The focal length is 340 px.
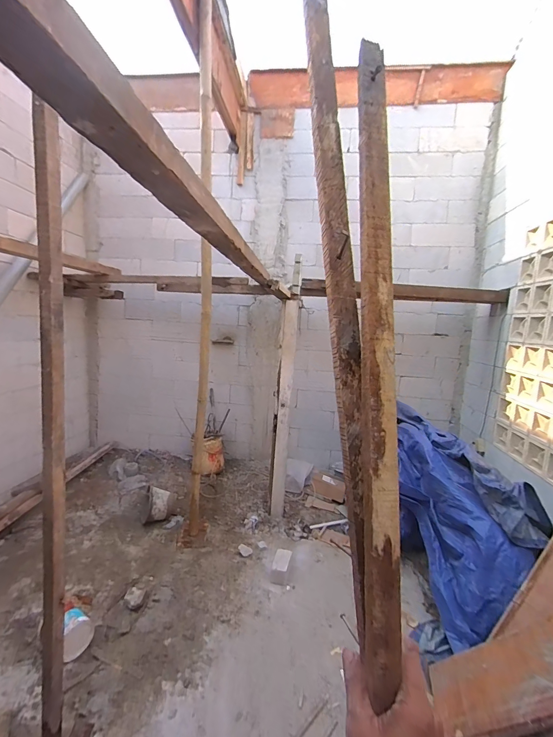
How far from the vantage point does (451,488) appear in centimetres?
210.3

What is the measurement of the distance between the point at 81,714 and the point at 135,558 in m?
0.865

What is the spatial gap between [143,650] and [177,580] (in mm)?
415

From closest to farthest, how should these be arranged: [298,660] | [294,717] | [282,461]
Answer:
1. [294,717]
2. [298,660]
3. [282,461]

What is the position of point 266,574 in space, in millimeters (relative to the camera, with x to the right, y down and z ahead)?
(-63, 1302, 2136)

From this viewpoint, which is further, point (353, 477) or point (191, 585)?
point (191, 585)

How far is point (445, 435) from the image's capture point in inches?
89.98

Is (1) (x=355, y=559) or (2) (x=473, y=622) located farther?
(2) (x=473, y=622)

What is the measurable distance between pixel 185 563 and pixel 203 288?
1785mm

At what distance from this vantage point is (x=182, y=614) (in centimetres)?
185.8

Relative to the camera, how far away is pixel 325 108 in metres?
0.367

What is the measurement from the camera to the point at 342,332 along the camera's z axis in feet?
1.139

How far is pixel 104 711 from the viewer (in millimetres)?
1395

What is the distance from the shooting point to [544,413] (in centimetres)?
213.2

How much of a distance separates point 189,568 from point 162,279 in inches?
81.68

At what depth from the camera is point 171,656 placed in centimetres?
163.4

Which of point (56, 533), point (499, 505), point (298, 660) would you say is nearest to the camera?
point (56, 533)

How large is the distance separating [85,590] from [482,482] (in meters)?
2.356

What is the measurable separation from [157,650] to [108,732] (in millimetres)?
340

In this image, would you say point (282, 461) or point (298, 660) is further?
point (282, 461)

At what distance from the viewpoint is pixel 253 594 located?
1.984m

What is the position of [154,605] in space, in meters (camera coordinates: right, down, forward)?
(-0.685, 1.336, 1.899)

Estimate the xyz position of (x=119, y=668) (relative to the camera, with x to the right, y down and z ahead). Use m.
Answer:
(-0.724, 1.389, 1.560)
